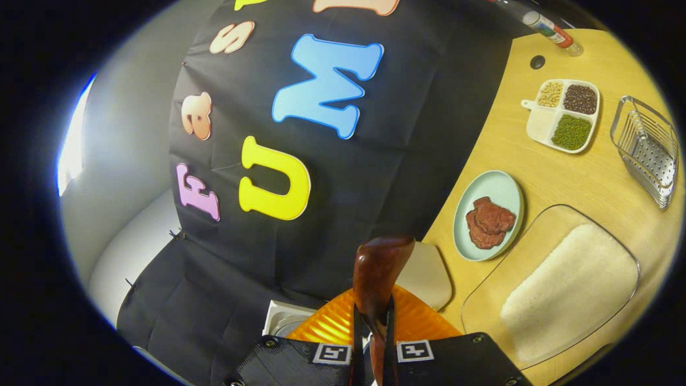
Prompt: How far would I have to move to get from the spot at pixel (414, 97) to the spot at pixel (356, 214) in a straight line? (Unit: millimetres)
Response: 503 mm.

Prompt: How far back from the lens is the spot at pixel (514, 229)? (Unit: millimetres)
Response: 266 mm.

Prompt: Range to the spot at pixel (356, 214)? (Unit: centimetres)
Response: 77.2 cm.

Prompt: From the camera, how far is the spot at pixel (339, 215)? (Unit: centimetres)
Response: 79.0 cm.

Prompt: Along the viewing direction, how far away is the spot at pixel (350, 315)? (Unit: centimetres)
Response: 9.6 cm.

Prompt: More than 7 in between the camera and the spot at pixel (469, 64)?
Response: Yes.

